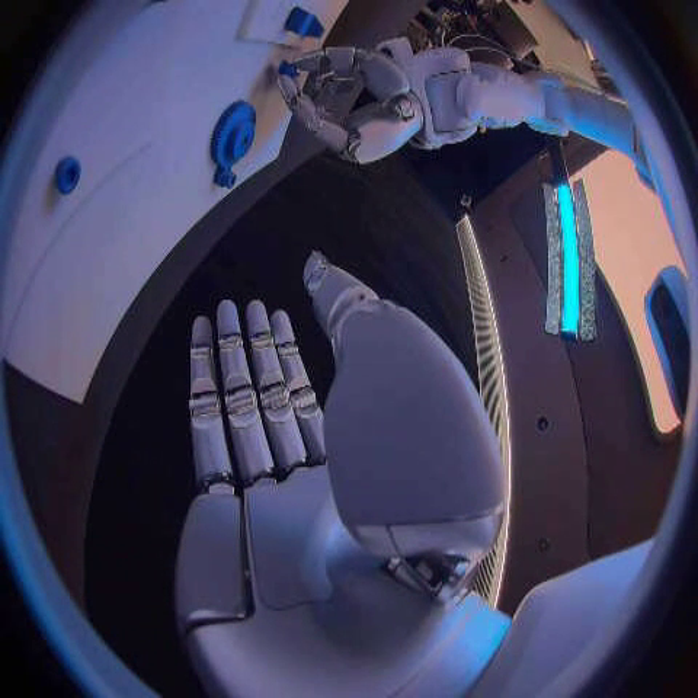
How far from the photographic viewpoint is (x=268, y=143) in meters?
0.213

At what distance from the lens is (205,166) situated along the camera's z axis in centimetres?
13.2

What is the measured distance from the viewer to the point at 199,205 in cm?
15.9

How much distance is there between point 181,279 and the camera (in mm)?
200

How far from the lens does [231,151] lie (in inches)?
5.56

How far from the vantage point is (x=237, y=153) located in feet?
0.479

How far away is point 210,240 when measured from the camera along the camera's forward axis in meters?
0.235
